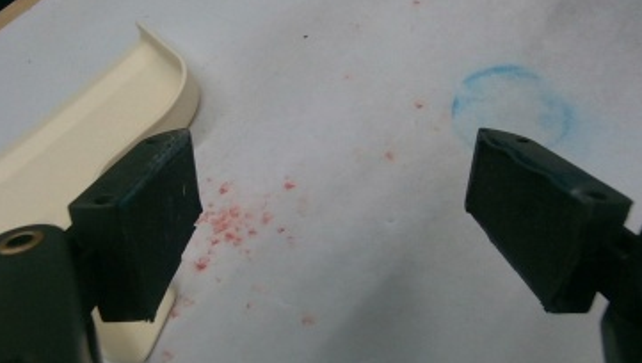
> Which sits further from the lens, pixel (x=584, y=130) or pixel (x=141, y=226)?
Of the pair pixel (x=141, y=226) and pixel (x=584, y=130), the one farther out is pixel (x=584, y=130).
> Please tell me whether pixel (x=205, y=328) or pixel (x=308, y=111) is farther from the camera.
Of pixel (x=205, y=328) and pixel (x=308, y=111), the one sitting further away is pixel (x=308, y=111).
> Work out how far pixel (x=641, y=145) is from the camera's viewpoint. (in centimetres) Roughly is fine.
Along the camera's viewing axis, pixel (x=641, y=145) is 14 cm out.
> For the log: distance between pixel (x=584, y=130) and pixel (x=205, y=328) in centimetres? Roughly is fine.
Taking depth into account, pixel (x=584, y=130) and pixel (x=205, y=328) are 17 cm apart.
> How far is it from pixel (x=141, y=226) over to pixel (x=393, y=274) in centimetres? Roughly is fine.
Between pixel (x=141, y=226) and pixel (x=393, y=274), the distance is 9 cm.
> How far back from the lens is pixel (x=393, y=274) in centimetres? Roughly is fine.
In this image, the depth of pixel (x=393, y=274) is roughly 14 cm.
